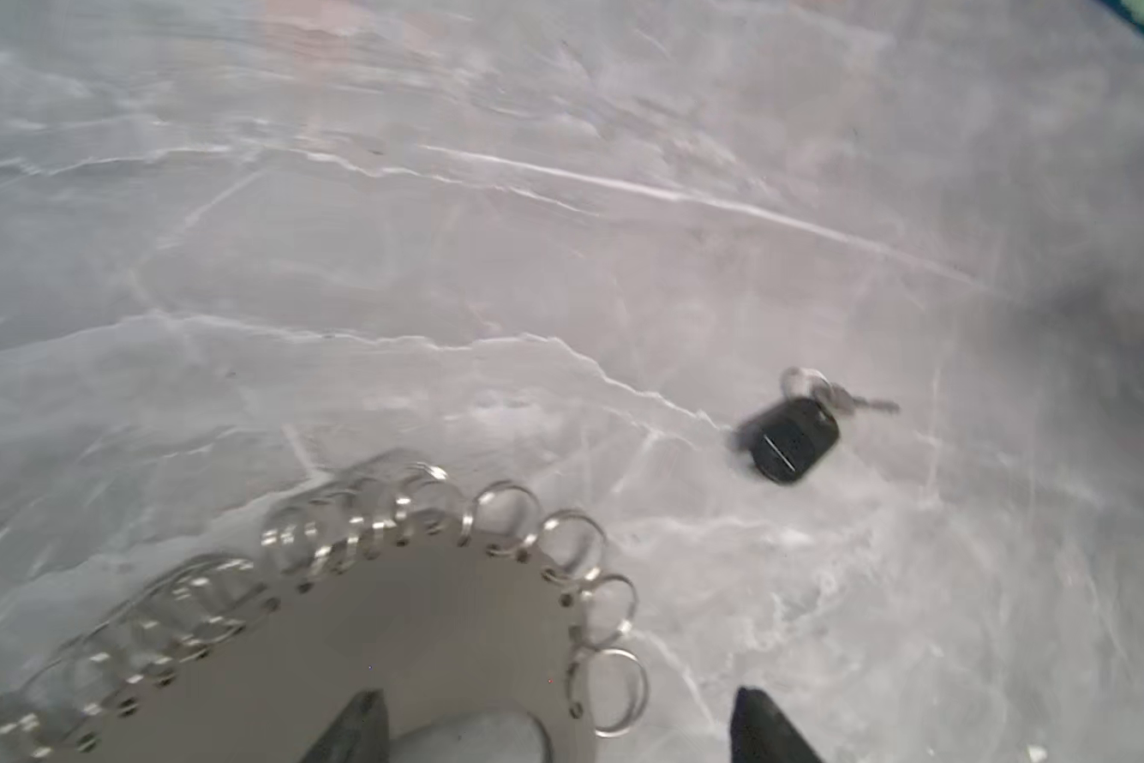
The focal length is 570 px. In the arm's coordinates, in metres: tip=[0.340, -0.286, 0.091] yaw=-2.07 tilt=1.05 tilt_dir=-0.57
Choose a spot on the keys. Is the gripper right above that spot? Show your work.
Keys: pixel (793, 437)
Spot straight below the gripper: (521, 756)
Offset right in the image ≈ 0.094 m
Offset up in the image ≈ 0.092 m
Image right, in the arm's axes = (cos(yaw), sin(yaw)) = (cos(-2.07), sin(-2.07)) = (-0.479, -0.878)
Image up, in the arm's axes = (-sin(yaw), cos(yaw)) = (0.878, -0.479)
Move = offset right × image right + offset up × image up = 0.094 × (-0.479, -0.878) + 0.092 × (0.878, -0.479) = (0.036, -0.127) m
New position = tip + move = (0.340, -0.286) + (0.036, -0.127) = (0.376, -0.413) m
Length of the move = √(0.036² + (-0.127)²) = 0.132 m
Lined up (within 0.02 m)? 0.132 ≥ 0.02, so no
